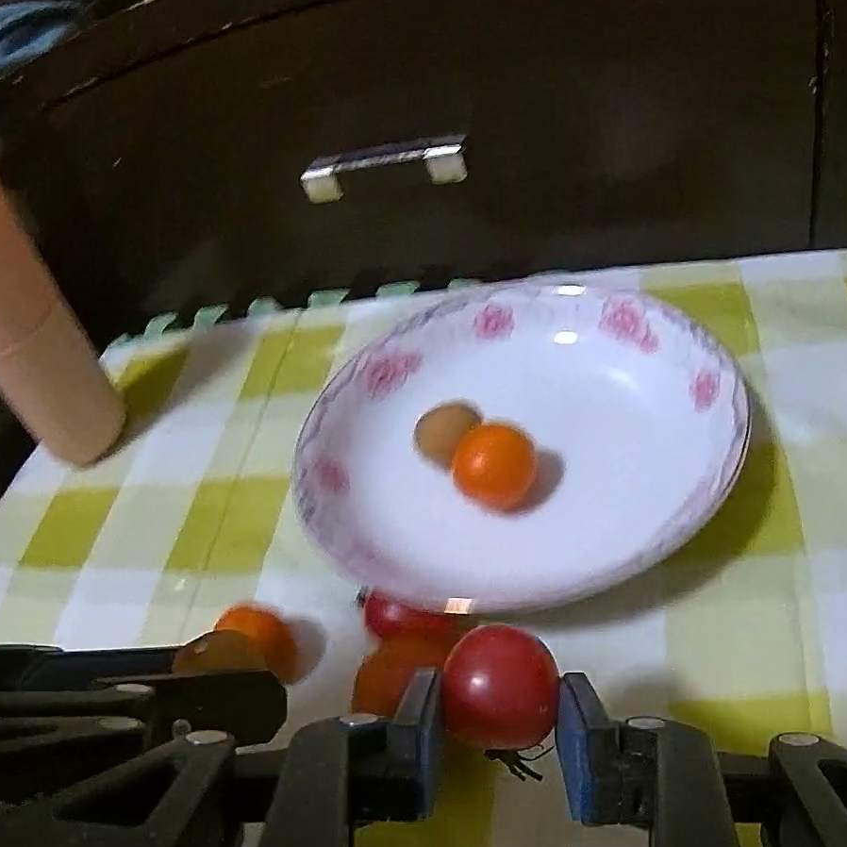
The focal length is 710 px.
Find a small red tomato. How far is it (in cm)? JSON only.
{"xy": [502, 672], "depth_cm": 13.8}
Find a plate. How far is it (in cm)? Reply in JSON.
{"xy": [628, 396], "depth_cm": 30.5}
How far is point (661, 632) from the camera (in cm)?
24.4
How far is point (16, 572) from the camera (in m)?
0.33
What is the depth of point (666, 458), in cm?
27.6
